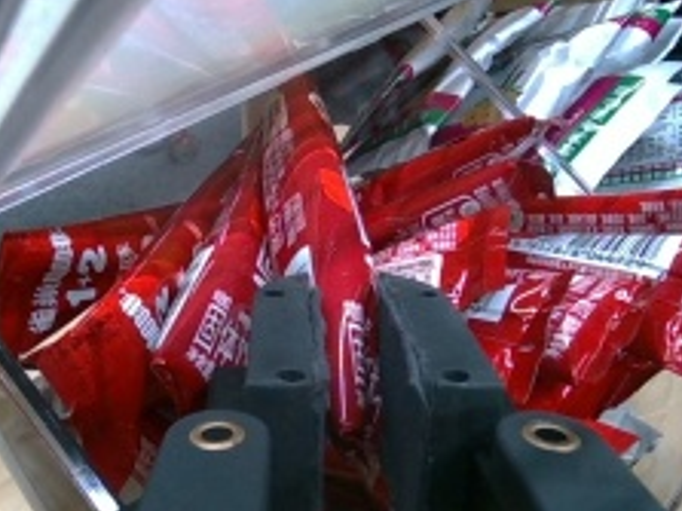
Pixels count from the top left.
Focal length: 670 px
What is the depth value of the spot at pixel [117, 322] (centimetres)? I'd estimate 9.6 cm.
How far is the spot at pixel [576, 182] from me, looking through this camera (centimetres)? The camera is 16.3 cm from the spot at pixel [576, 182].
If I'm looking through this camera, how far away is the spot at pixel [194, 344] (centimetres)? Approximately 8.6 cm.
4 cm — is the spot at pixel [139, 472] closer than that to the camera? Nope.
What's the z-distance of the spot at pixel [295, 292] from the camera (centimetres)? About 9.2 cm.
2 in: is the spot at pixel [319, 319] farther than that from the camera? Yep.
